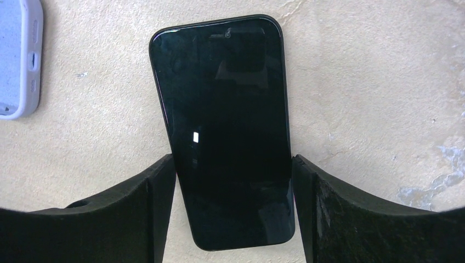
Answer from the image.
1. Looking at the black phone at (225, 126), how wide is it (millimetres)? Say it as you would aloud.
Seventy-one millimetres
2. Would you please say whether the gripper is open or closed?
Open, with its fingers apart
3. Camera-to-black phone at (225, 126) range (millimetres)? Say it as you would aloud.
One hundred thirty-eight millimetres
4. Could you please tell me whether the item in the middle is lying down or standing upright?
Lying down
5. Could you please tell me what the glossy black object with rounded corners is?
It is a smartphone.
